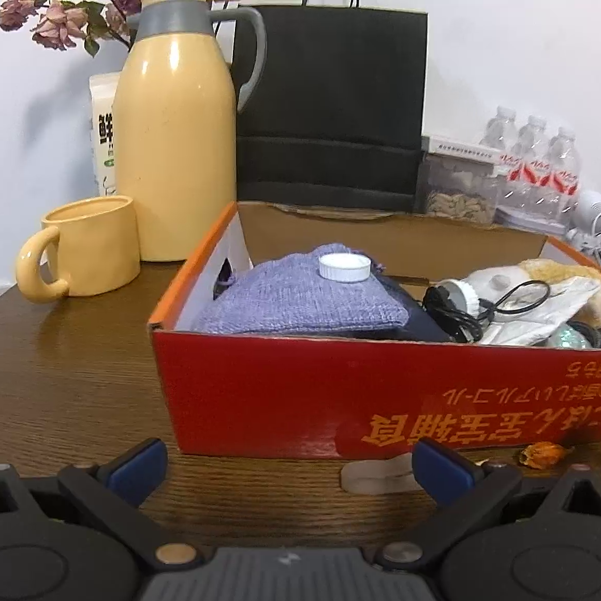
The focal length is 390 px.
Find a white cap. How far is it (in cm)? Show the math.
Pixel: (343, 268)
Endpoints: (319, 267), (370, 267)
Size in pixels = 370 - 319 = 51 px
Real size ~ 2.9 cm
Distance from the camera = focal length * real size / size in pixels = 390 * 2.9 / 51 = 22.2 cm
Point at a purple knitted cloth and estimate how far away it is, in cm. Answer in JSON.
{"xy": [304, 306], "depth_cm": 18.1}
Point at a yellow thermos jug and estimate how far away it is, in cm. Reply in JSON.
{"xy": [173, 145], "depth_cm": 33.4}
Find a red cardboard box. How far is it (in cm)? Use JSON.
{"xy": [396, 393], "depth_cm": 15.1}
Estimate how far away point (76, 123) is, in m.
0.540
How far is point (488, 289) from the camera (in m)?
0.269
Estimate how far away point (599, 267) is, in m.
0.258
